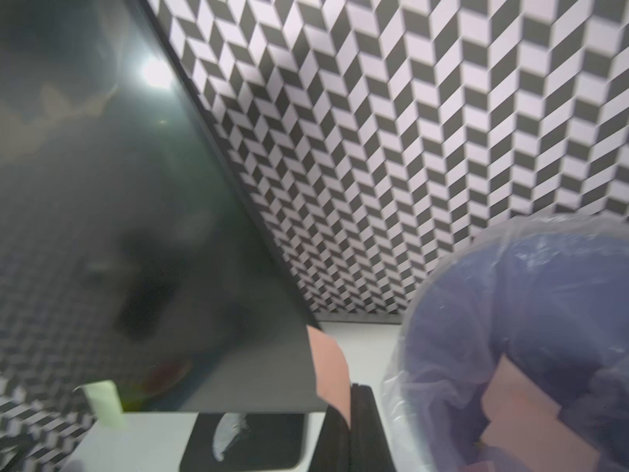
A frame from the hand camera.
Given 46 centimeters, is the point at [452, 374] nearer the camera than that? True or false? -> true
